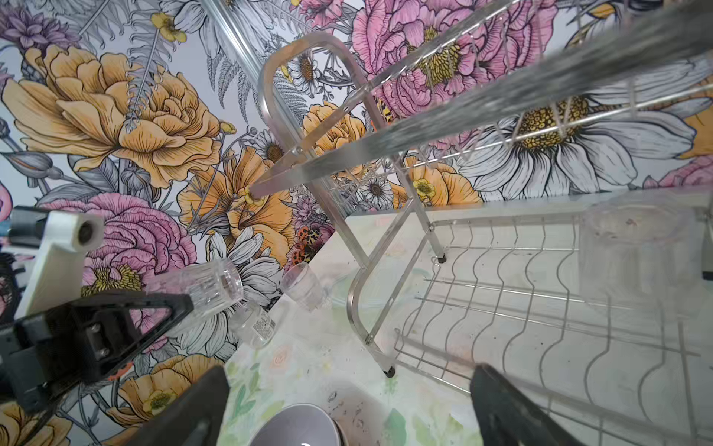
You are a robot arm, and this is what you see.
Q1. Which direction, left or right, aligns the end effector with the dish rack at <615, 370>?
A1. Right

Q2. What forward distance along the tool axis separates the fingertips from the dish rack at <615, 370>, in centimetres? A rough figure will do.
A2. Roughly 11 cm

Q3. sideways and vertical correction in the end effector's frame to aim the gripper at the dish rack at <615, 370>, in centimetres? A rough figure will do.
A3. Right: 28 cm, down: 15 cm

